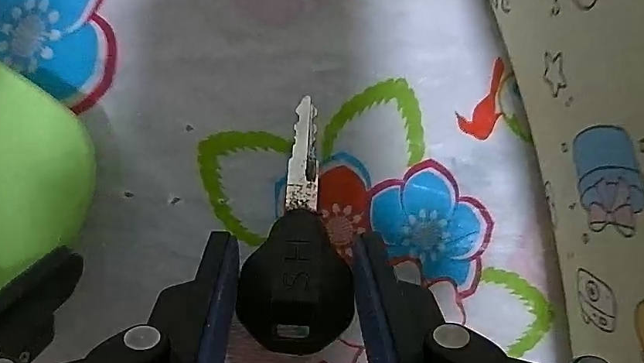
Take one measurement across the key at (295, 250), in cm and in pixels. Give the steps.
True size ≈ 6.3 cm
Opposite edges: (295, 131), (295, 354)
Size in the image = 354 − 131 = 223 px
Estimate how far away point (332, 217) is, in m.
0.15
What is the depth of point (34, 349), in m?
0.10
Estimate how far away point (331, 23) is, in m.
0.17
